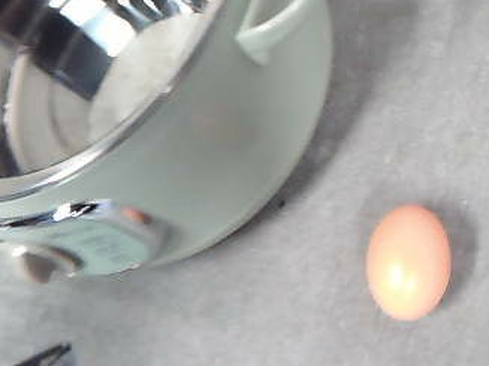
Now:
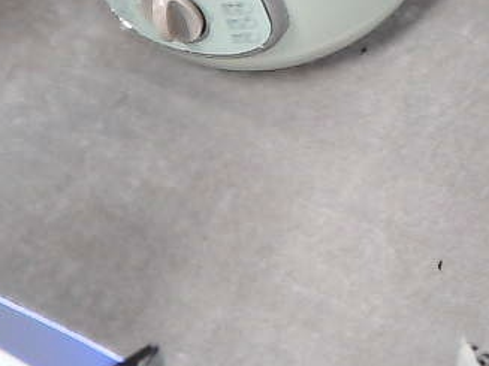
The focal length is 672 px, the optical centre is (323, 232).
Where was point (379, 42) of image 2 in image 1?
[296, 191]
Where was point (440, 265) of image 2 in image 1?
out of view
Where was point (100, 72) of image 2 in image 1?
[24, 285]
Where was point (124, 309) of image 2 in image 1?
out of view
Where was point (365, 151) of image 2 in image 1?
[300, 331]
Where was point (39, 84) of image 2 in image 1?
out of view
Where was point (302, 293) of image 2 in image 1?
out of view
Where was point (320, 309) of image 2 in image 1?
out of view
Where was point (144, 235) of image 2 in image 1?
out of view
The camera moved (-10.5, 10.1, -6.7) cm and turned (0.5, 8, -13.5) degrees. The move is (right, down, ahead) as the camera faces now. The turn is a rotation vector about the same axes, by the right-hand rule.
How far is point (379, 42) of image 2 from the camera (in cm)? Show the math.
Same point in image 1: (296, 191)
Lens distortion: small
Corrected for the turn = (296, 191) rotated by (-0.5, -8, 13.5) degrees = (212, 180)
Parallax in x = 212 - 379 = -167 px
Pixels from centre = 212 - 323 = -111 px
Depth = (focal length · move right - pixels from centre · move ahead) / parallax = (672 · (-10.5) - (-111) · (-6.7)) / (-167) = (-7056 - 743.7) / (-167) = -7799.7 / (-167) = 46.7 cm
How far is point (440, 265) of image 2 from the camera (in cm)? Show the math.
Same point in image 1: out of view, so can't triangulate
Depth ≈ 40.2 cm
